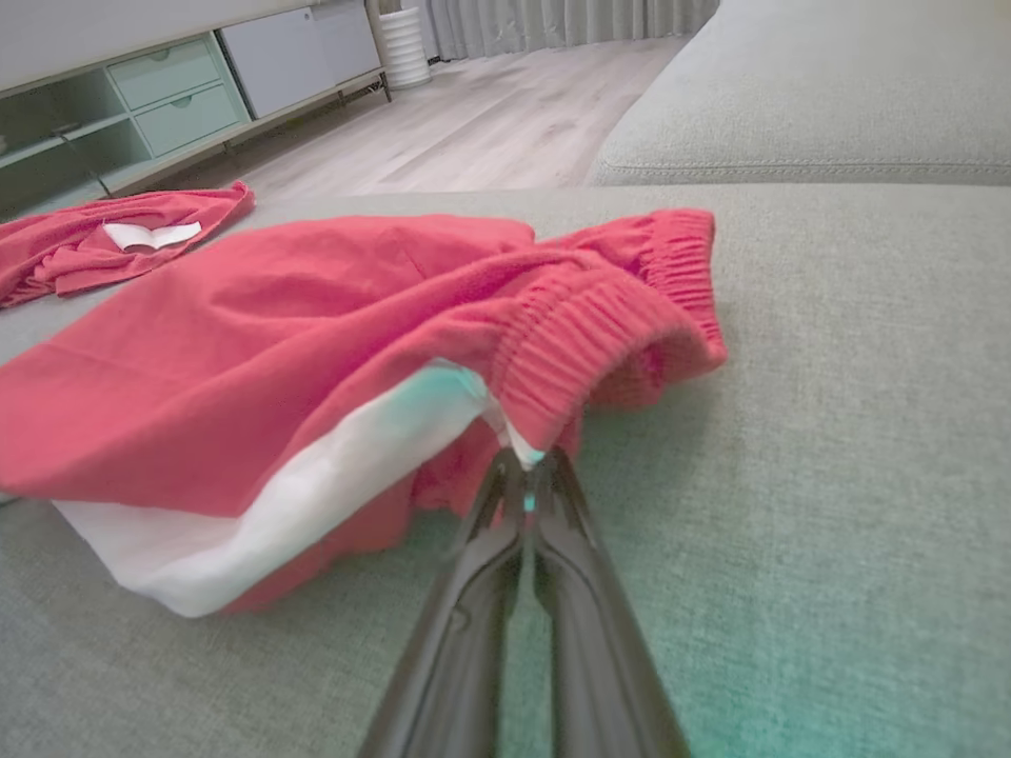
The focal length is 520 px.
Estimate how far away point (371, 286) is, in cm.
16.7
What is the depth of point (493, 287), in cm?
13.4
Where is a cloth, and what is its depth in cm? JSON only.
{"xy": [217, 357], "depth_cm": 15.7}
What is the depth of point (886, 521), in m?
0.126
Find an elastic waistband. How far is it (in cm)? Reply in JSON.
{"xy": [586, 348], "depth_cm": 10.2}
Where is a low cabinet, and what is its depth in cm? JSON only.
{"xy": [111, 104], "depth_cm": 163.8}
